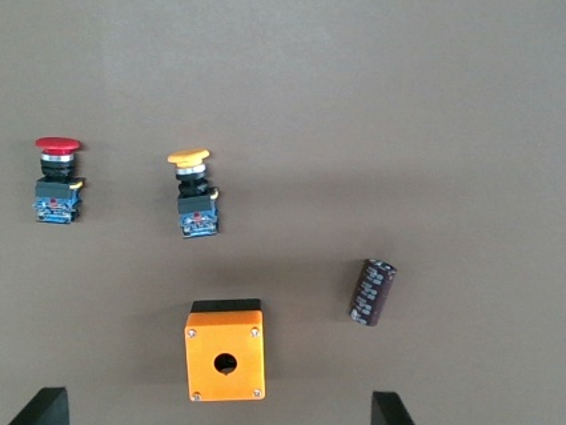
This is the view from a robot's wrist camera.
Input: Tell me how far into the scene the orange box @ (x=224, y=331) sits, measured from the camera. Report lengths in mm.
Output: 478 millimetres, roughly.
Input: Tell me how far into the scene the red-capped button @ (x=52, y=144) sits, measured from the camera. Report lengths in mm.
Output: 469 millimetres, roughly.
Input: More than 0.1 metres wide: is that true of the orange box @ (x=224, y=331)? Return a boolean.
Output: False
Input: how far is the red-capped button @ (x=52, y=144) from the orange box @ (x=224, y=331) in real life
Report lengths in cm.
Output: Somewhere around 23.3 centimetres.
